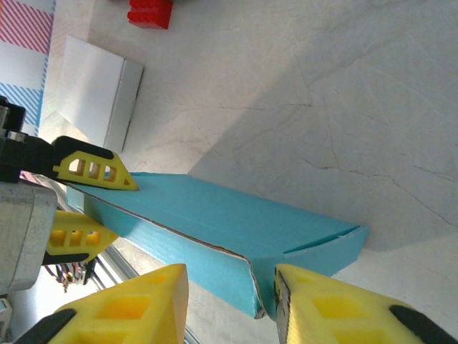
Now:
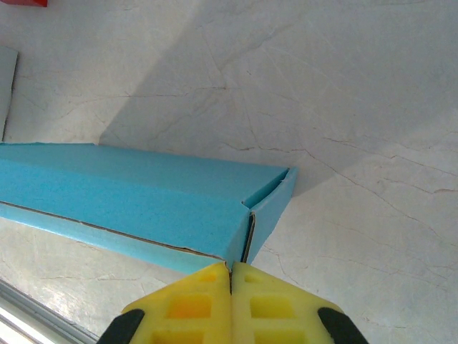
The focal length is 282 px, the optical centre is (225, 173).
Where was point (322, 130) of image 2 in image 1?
[412, 157]
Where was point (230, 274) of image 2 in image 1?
on the gripper
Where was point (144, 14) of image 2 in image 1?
[243, 33]
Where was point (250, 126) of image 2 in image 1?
[331, 145]
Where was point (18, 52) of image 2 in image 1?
[144, 66]
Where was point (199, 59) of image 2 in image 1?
[288, 75]
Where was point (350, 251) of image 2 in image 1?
[431, 297]
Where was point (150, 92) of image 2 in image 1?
[241, 105]
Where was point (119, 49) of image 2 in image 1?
[219, 65]
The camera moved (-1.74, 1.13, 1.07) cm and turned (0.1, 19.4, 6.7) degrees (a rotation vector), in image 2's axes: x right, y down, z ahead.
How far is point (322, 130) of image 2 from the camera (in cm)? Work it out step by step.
Same point in image 1: (412, 157)
Lens distortion: small
Without the rotation = (412, 157) rotated by (-0.1, -19.4, -6.7) degrees = (294, 146)
Parallax in x = 294 − 322 = -28 px
Pixels from centre = 294 − 225 = 69 px
Depth = (focal length × move right − pixels from centre × move ahead) / parallax = (282 × (-1.74) − 69 × 1.07) / (-28) = (-490.68 − 73.83) / (-28) = -564.51 / (-28) = 20.2 cm
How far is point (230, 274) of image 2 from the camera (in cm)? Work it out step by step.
Same point in image 1: it moves with the camera, so can't triangulate
Depth ≈ 8.3 cm
